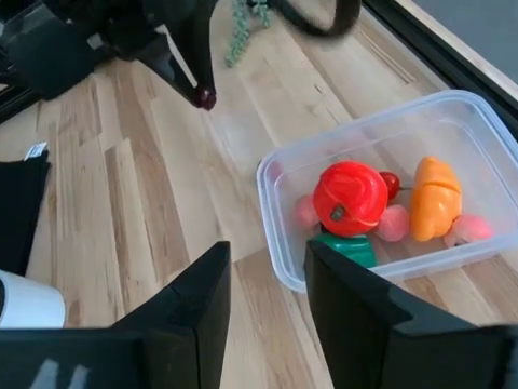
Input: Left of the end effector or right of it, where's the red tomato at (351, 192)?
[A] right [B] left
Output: A
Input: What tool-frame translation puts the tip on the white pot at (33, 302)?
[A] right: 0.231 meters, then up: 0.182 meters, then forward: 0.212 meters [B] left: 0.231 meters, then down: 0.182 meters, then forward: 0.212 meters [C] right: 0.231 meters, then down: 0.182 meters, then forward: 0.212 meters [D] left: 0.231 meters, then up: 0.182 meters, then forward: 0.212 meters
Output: B
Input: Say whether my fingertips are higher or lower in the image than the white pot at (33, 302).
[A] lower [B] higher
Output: B
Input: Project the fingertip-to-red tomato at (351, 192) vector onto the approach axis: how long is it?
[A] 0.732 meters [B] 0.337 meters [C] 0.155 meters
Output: C
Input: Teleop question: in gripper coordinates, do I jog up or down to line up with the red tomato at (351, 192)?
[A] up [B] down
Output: B
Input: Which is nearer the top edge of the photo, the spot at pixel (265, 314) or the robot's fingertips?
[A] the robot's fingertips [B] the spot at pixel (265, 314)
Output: A
